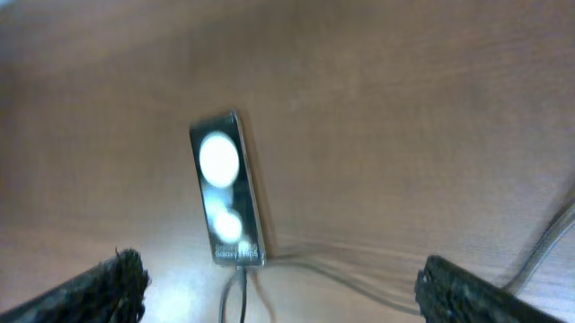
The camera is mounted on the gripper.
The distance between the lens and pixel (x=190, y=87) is 35.3 centimeters.
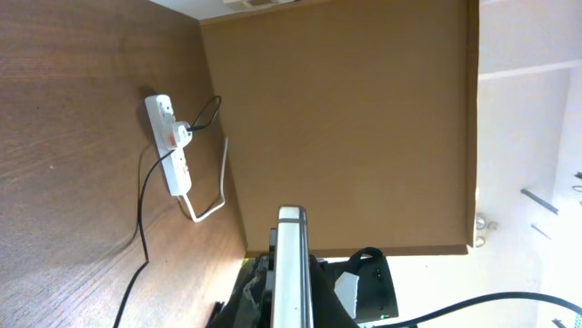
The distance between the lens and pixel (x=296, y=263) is 7.6 centimeters.
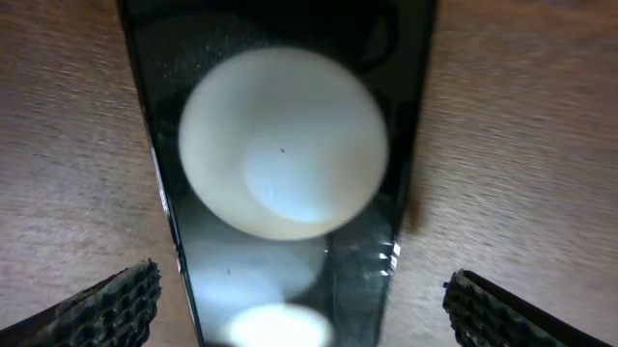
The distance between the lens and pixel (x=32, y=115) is 8.8 centimeters.
